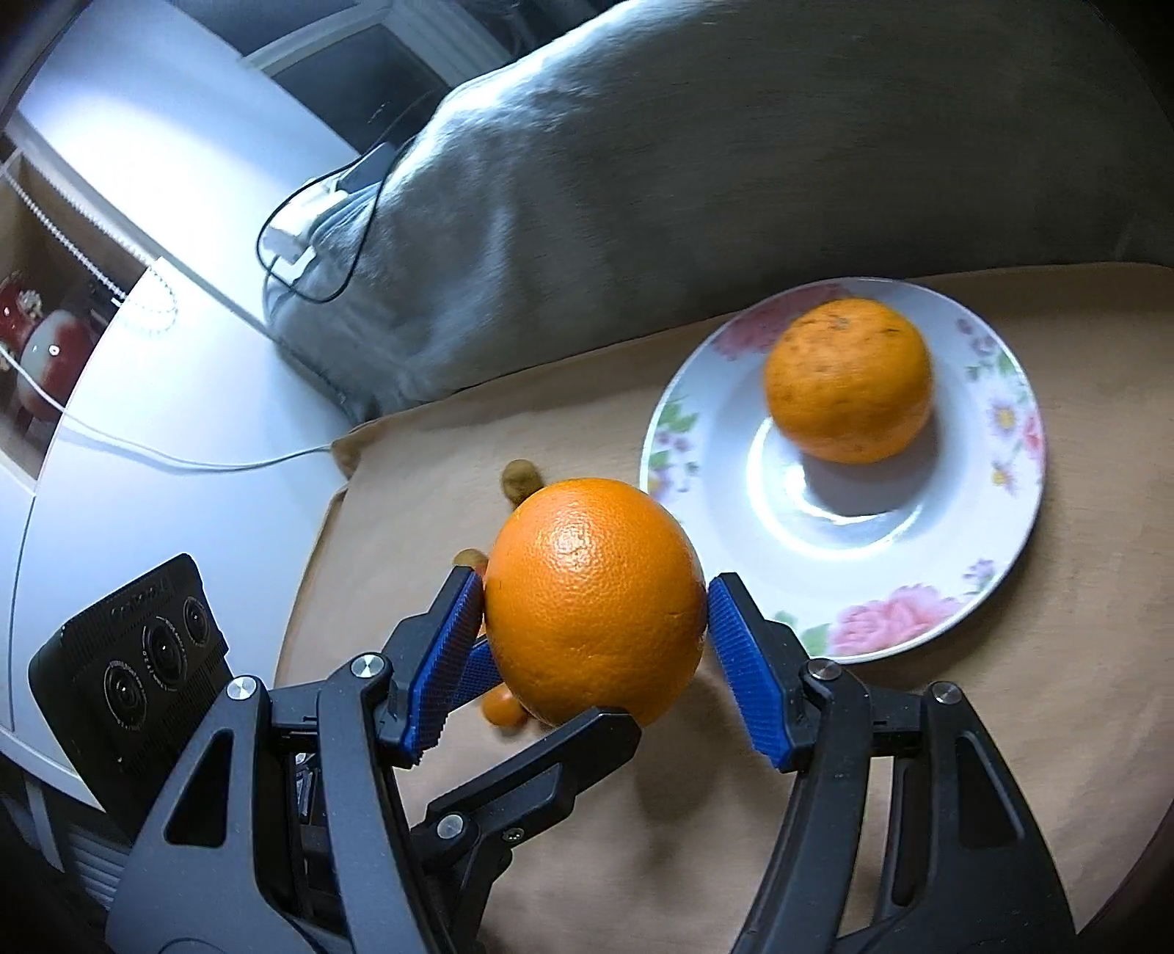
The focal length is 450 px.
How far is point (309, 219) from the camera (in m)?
0.289
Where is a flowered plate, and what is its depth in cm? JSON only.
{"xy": [874, 558], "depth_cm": 14.8}
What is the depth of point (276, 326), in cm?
40.3
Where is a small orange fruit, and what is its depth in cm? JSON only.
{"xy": [850, 372], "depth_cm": 13.9}
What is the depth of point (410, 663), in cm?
7.7
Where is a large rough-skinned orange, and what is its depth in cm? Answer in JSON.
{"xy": [593, 574], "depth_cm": 10.2}
